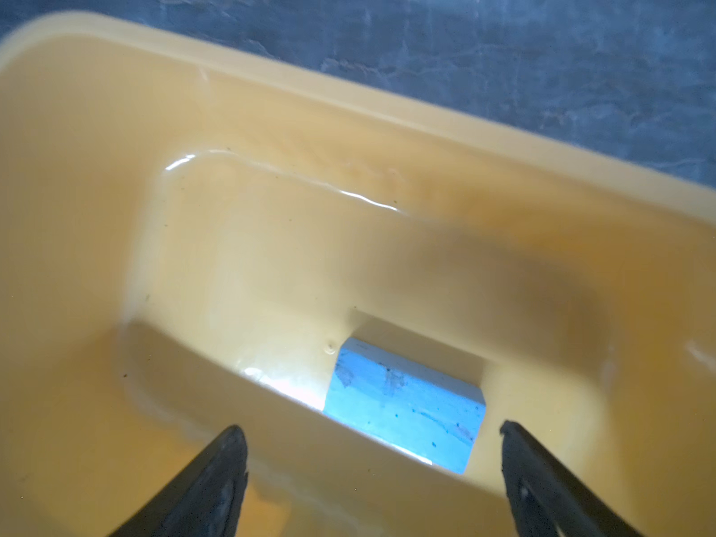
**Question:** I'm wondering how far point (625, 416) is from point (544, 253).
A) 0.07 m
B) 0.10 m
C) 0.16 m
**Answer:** A)

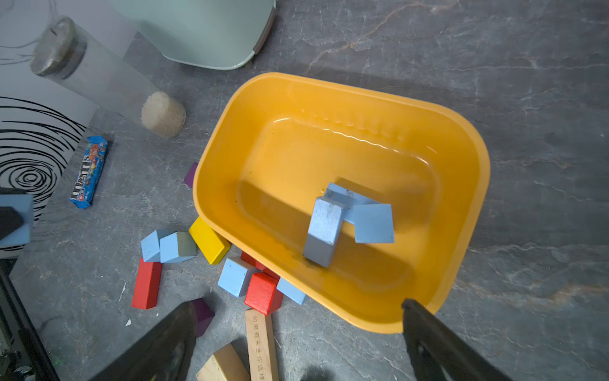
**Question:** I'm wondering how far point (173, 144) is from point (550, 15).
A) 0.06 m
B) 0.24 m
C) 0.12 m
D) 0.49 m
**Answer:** D)

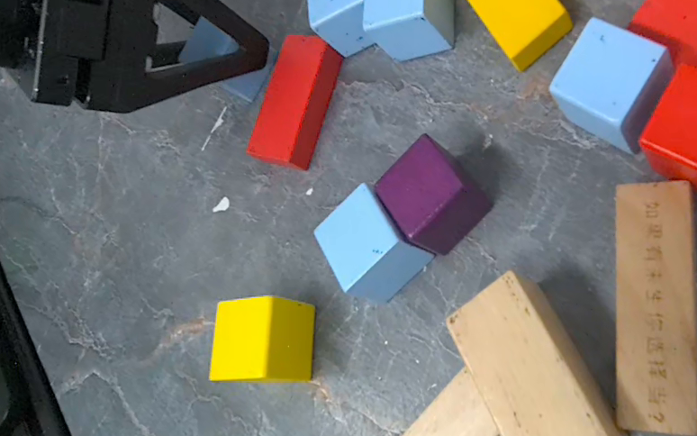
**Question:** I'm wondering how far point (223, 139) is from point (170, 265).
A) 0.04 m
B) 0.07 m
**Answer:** B)

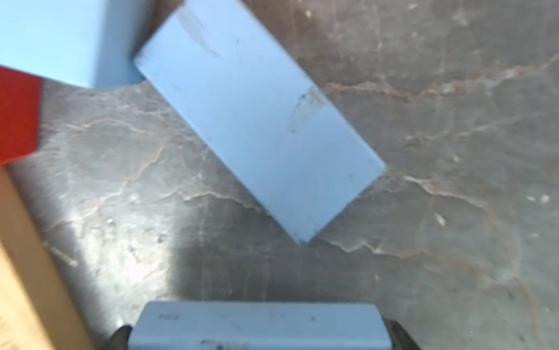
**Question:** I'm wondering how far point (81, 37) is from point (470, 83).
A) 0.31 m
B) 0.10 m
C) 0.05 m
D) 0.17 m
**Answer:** B)

